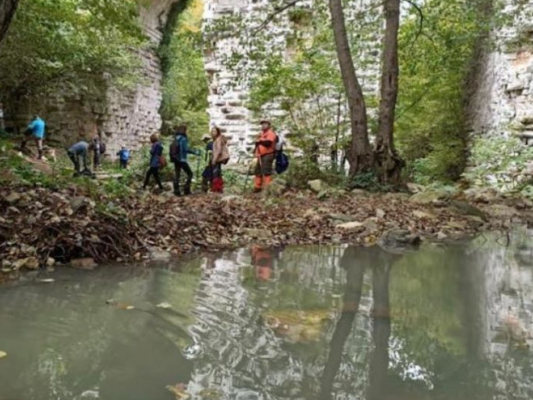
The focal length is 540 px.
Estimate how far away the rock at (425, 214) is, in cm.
658.4
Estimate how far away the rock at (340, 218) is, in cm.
616.0
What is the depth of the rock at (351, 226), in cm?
570.3
